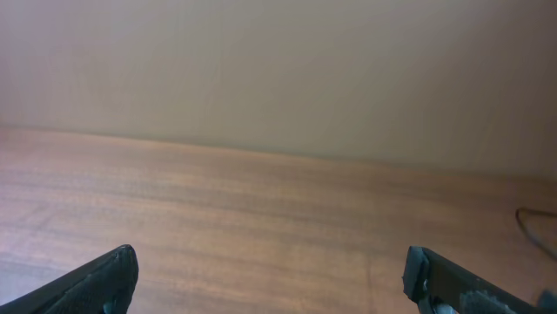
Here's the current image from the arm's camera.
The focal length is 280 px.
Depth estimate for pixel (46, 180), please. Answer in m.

approx. 0.496 m

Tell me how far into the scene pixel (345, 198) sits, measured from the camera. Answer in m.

approx. 0.490 m

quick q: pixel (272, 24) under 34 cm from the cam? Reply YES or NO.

NO

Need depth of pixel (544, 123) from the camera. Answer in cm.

approx. 55.2 cm

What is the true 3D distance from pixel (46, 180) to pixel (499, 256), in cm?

approx. 72.3 cm

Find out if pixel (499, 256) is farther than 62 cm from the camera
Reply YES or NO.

NO

